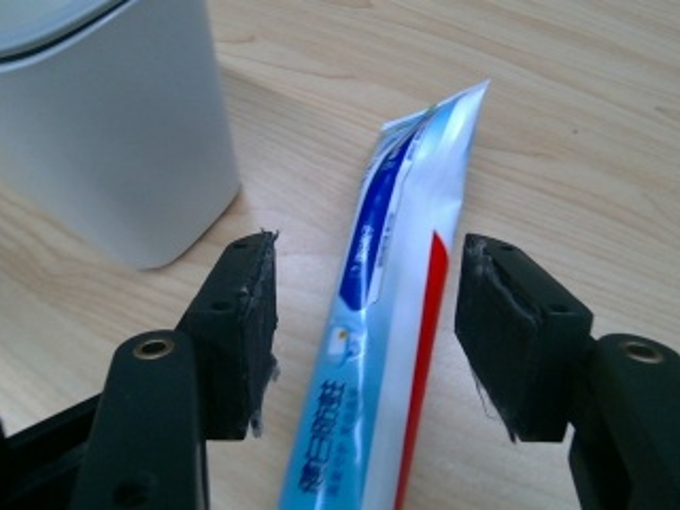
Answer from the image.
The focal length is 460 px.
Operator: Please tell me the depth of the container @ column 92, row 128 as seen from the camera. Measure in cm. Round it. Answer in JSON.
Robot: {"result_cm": 12}
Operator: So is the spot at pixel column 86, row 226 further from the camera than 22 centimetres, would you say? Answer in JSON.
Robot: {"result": false}
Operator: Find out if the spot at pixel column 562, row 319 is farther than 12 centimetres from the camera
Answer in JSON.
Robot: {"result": false}
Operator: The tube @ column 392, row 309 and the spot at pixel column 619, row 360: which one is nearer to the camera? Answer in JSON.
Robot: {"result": "spot at pixel column 619, row 360"}
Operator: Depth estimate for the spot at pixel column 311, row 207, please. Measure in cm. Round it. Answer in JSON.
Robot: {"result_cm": 21}
